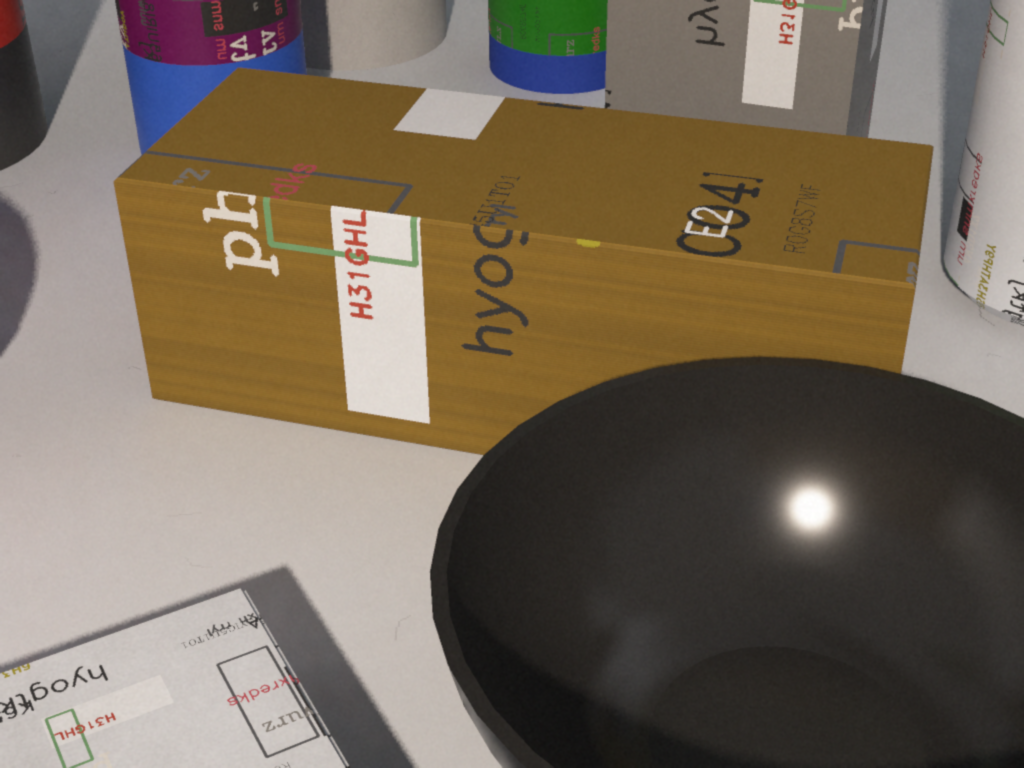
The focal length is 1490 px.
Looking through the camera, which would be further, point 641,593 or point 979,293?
point 979,293

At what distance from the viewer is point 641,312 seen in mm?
335

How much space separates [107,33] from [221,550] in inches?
13.06

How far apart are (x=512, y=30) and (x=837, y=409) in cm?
27.3

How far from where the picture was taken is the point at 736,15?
42.1 cm

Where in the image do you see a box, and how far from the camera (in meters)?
[497,252], 0.337 meters

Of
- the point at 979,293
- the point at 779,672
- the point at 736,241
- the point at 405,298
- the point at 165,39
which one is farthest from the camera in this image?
the point at 165,39

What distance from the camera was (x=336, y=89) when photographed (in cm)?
39.7

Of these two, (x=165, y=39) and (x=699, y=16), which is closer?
(x=699, y=16)

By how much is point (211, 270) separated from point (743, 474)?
13.8 cm

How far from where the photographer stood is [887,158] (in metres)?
0.361

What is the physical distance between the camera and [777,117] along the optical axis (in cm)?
43.3

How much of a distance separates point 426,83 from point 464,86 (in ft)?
0.048

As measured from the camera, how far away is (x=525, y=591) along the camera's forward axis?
29.6 cm

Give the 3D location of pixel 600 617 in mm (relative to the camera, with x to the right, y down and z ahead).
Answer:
(18, 48, 308)

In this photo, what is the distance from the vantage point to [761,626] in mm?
316

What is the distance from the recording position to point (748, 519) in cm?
32.3

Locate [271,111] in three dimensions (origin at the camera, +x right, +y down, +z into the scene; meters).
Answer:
(-0.062, -0.071, 0.386)
